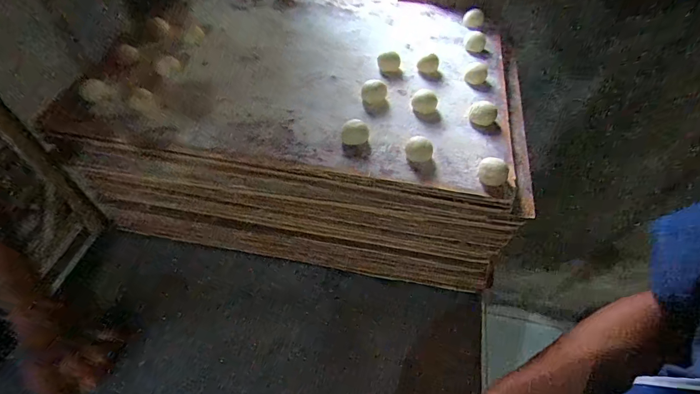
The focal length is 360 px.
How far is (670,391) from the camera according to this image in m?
0.329

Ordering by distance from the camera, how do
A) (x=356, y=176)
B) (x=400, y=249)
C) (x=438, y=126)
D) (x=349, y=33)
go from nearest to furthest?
1. (x=356, y=176)
2. (x=438, y=126)
3. (x=400, y=249)
4. (x=349, y=33)

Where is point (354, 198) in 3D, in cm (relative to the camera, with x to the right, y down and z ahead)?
(0.5, 0.2, 44.2)

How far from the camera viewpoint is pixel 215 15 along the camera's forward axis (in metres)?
0.635

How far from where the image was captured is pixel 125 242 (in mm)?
544

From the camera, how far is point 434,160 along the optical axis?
0.422 meters

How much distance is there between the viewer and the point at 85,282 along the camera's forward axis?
525mm

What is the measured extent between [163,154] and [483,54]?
50.7 centimetres

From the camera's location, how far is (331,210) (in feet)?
1.535

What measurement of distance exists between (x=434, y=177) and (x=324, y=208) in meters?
0.148

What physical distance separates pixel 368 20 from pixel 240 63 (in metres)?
0.244

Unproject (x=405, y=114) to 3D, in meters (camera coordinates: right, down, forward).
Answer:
(0.074, -0.110, 0.478)

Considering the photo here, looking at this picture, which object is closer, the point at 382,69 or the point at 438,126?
the point at 438,126

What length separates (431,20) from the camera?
2.204 ft

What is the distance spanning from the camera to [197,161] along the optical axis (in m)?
0.447

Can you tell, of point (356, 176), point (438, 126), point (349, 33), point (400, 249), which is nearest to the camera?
point (356, 176)

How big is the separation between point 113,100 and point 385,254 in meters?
0.437

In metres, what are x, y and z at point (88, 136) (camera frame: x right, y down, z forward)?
(-0.367, -0.084, 0.503)

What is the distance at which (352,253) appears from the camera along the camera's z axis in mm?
536

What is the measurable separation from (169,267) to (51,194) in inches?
7.30

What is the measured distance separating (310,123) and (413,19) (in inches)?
14.30

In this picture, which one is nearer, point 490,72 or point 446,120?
point 446,120

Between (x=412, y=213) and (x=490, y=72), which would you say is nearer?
(x=412, y=213)
